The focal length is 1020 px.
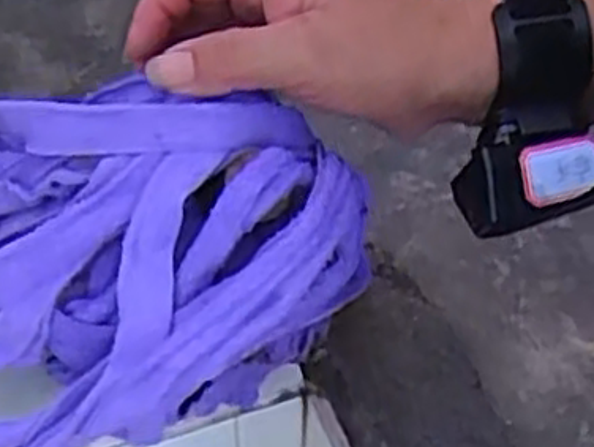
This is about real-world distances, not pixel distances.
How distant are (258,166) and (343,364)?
22.0cm

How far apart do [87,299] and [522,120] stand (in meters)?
0.187

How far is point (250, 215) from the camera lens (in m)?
0.373

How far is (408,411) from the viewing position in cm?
54.8

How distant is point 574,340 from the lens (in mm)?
1476

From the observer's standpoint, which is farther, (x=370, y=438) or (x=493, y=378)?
(x=493, y=378)

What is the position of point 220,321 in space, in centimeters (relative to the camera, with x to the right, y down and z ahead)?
(-2.8, 3.6, 37.3)

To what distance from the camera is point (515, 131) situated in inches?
15.59

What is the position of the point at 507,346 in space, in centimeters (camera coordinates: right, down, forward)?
(30.8, 18.0, 147.5)

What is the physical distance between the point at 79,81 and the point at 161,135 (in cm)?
148.5

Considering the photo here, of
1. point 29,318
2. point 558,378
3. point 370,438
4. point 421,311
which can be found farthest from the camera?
point 558,378

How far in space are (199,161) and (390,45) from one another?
0.082m

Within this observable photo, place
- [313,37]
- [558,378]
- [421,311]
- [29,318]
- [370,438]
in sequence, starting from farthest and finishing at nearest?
[558,378]
[421,311]
[370,438]
[29,318]
[313,37]

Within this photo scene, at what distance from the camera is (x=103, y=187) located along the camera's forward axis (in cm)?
38.4

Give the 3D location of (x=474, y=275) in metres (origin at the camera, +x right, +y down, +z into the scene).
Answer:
(0.267, 0.078, 1.527)

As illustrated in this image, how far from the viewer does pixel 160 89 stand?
0.389 metres

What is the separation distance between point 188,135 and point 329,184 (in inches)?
2.18

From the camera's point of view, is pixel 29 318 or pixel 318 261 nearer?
pixel 318 261

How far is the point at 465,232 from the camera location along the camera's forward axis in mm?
1555

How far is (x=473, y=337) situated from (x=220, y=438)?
0.987 metres

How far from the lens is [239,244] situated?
37.8 centimetres

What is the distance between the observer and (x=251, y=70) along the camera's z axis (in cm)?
37.3

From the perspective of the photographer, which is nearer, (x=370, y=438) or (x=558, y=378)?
(x=370, y=438)
